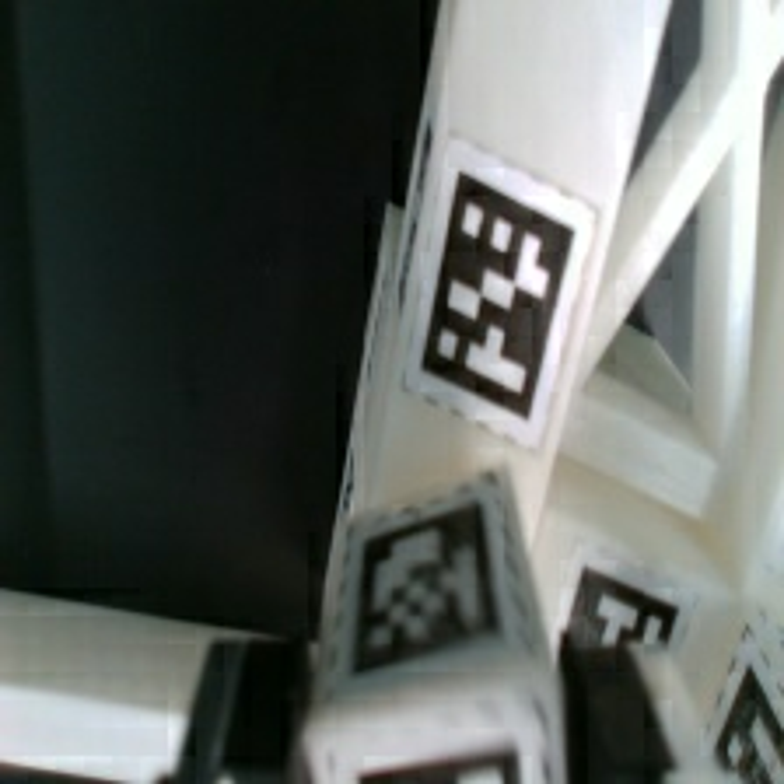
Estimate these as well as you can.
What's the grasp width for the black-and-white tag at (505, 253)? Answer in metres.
0.025
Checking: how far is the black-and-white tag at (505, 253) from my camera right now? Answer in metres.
0.090
